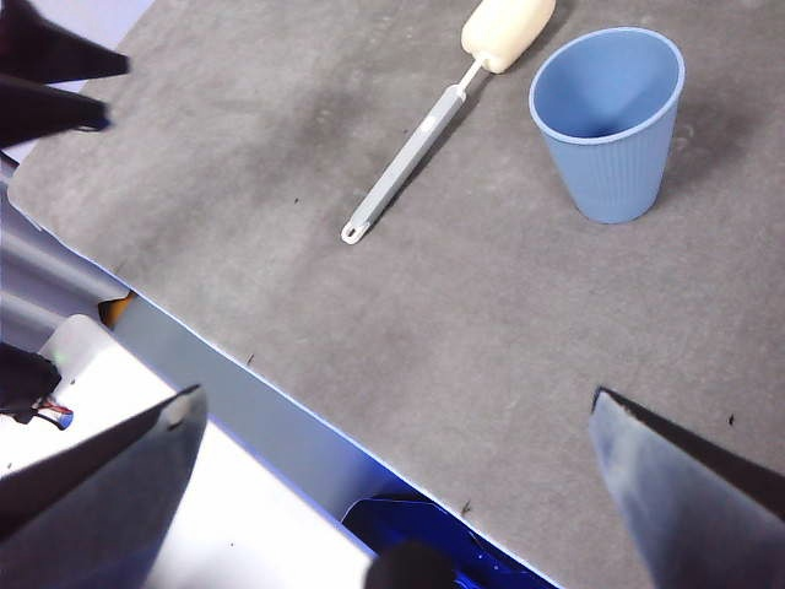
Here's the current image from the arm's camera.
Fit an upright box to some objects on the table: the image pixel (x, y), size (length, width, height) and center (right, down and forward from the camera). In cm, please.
1. blue plastic cup: [604, 106]; [7.8, 7.6, 10.9]; [13.6, -9.6, 34.7] cm

